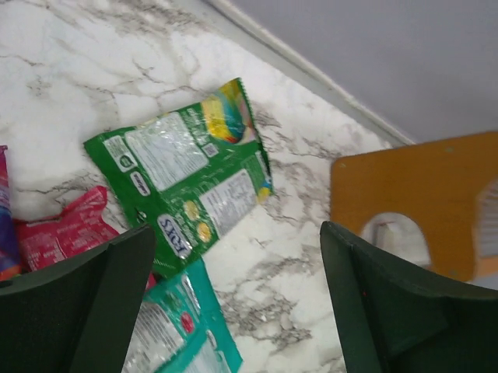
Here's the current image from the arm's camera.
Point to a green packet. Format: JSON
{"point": [187, 183]}
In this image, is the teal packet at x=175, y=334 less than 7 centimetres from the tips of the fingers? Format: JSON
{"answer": false}
